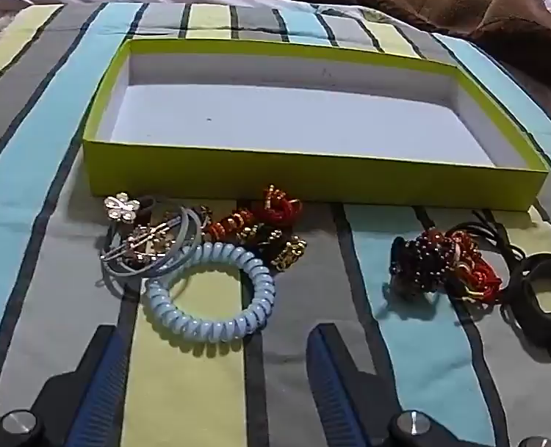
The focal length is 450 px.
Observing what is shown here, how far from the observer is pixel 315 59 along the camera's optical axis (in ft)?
1.126

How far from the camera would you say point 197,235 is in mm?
200

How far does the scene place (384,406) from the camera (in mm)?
85

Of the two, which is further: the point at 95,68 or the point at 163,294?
the point at 95,68

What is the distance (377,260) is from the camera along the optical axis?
0.729ft

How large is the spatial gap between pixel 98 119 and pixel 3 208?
73 millimetres

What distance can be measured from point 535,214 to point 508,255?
6.1 centimetres

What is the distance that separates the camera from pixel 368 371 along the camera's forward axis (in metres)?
0.172

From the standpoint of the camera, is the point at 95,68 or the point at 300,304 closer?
the point at 300,304

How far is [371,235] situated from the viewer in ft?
0.766

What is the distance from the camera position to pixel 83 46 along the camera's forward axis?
1.219ft

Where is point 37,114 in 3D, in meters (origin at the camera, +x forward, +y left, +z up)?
(0.279, 0.165, 0.077)

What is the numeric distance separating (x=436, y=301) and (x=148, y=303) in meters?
0.134

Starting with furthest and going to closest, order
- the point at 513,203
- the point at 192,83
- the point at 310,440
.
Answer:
the point at 192,83
the point at 513,203
the point at 310,440

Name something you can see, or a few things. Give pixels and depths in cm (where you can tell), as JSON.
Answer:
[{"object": "pale blue coil hair tie", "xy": [210, 301]}, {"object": "lime-green box", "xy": [294, 172], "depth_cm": 22.9}, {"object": "small flower clip", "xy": [123, 208], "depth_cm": 20.4}, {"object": "black band", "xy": [548, 293]}]

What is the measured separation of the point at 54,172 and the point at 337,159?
0.158 meters

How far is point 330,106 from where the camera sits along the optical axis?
0.329m

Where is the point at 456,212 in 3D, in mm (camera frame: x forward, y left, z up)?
(260, -111, 6)
